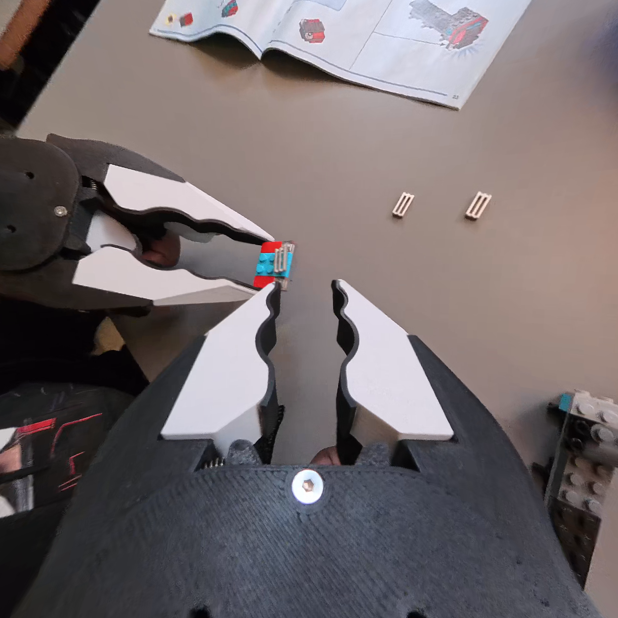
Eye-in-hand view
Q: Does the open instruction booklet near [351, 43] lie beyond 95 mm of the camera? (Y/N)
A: Y
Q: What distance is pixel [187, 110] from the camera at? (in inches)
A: 10.6
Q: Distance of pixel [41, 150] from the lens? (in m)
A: 0.138
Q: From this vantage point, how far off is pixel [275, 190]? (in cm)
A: 21.8
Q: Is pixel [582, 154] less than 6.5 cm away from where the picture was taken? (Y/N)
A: N
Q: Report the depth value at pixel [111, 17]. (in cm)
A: 34.8
